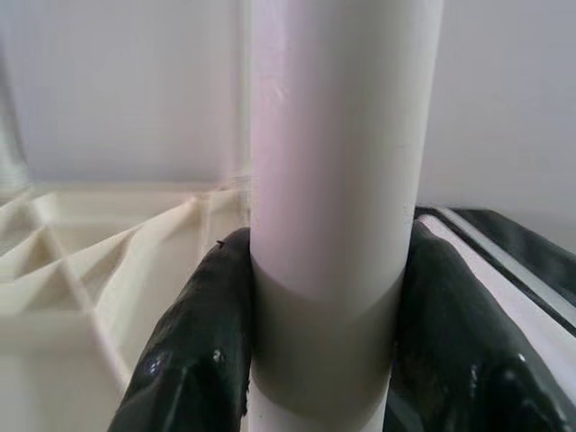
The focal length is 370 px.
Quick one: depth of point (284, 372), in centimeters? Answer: 7.4 centimeters
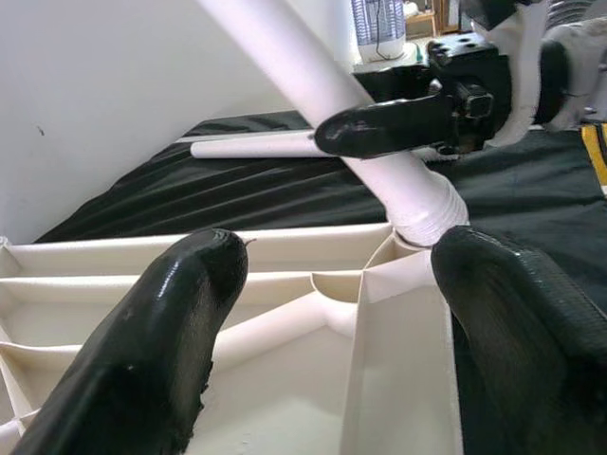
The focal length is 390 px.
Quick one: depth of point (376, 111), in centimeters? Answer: 19.7 centimeters
